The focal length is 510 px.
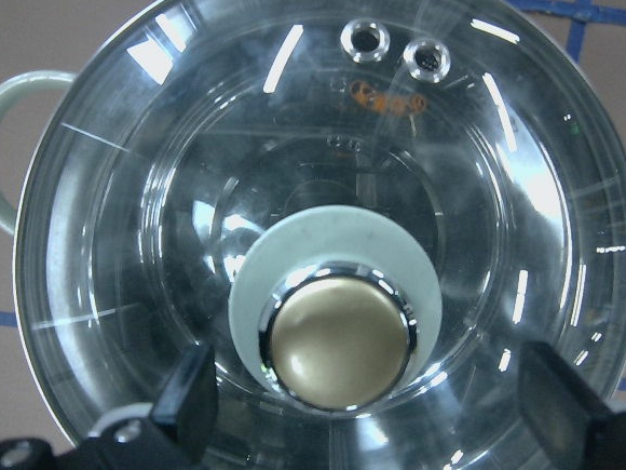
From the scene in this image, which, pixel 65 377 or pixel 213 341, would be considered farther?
pixel 213 341

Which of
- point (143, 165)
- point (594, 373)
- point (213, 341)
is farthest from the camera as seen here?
point (213, 341)

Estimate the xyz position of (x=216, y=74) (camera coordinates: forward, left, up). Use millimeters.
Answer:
(215, 41, 68)

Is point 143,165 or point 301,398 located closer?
point 301,398

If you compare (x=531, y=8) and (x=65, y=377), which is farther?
(x=531, y=8)

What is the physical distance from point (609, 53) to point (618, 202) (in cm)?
16.8

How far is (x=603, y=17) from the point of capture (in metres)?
0.301

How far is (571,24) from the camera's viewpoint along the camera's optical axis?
30.2cm

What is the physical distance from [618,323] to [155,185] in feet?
0.684

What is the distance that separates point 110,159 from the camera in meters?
0.206

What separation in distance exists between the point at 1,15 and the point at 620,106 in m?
0.383

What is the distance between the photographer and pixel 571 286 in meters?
0.208

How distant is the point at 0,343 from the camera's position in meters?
0.346

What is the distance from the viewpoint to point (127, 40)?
18.8 centimetres

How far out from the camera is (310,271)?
136 mm

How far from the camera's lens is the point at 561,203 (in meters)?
0.204

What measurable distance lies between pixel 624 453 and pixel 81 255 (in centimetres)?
19.2

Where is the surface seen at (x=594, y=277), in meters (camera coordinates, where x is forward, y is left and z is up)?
(0.200, -0.113, -0.017)

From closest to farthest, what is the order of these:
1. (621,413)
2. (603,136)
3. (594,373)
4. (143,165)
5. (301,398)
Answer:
(621,413)
(301,398)
(603,136)
(594,373)
(143,165)

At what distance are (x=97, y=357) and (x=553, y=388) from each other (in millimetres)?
174

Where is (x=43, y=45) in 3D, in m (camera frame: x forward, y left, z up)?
(0.310, 0.163, 0.114)

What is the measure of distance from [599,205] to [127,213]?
7.74 inches

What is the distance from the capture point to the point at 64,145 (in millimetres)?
191
